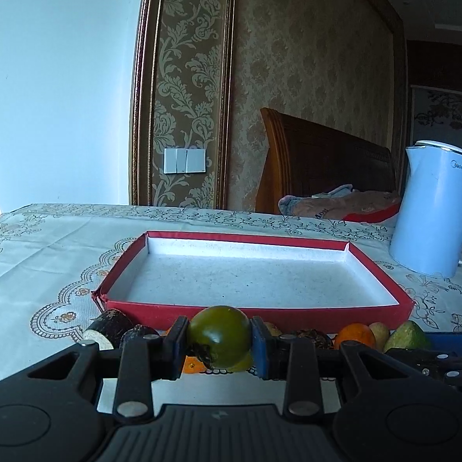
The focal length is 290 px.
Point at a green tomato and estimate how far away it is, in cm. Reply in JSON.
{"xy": [218, 332], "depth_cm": 13.1}
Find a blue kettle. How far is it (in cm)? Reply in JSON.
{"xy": [433, 228], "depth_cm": 39.6}
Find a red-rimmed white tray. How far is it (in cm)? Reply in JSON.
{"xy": [296, 283], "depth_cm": 36.1}
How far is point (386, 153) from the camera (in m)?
2.19
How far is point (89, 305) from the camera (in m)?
0.29
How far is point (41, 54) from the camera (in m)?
0.62
